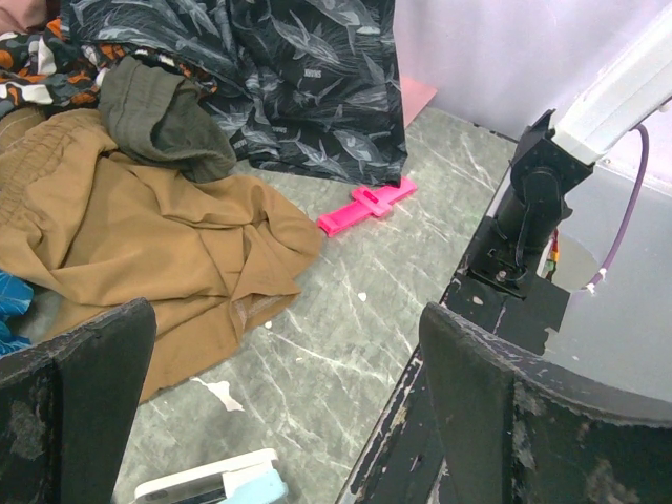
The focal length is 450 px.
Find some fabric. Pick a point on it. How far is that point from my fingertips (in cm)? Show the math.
Where the fingertips would meet: pixel (285, 308), depth ≈ 14.9 cm
Fabric: pixel (114, 233), depth ≈ 44.4 cm
Forward = object depth - fingertip depth = 44.4 - 14.9 = 29.5 cm
Right of the fingertips ≈ -18.0 cm
Down from the fingertips ≈ -3.8 cm
Total distance = √(forward² + right² + down²) = √(29.5² + (-18.0)² + (-3.8)²) = 34.8 cm
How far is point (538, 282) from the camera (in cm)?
52.4
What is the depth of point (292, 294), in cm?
46.2
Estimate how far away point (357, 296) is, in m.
0.49
